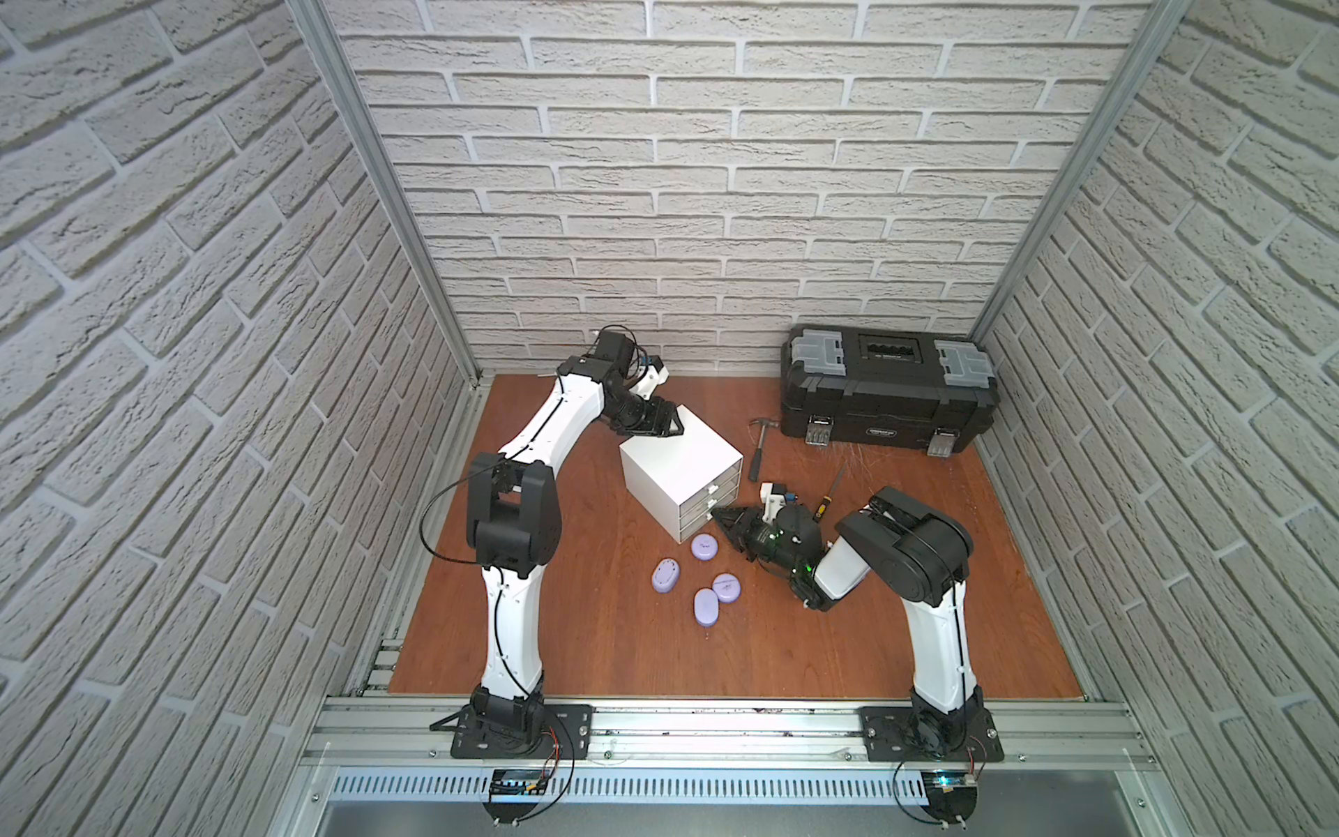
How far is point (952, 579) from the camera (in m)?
0.584
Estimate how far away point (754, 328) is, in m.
1.162
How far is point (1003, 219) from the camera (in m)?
0.959
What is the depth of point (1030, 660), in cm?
83.1
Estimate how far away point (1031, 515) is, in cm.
99.1
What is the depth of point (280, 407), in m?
0.670
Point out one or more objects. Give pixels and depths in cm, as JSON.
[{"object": "white drawer cabinet", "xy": [684, 479], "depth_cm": 87.1}, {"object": "black plastic toolbox", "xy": [932, 393], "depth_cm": 96.6}, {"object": "aluminium frame rail", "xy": [628, 732], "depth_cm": 76.6}, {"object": "steel claw hammer", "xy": [762, 424], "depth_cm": 112.0}]
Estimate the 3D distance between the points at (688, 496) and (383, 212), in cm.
74.7
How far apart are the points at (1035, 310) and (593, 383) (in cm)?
87.1
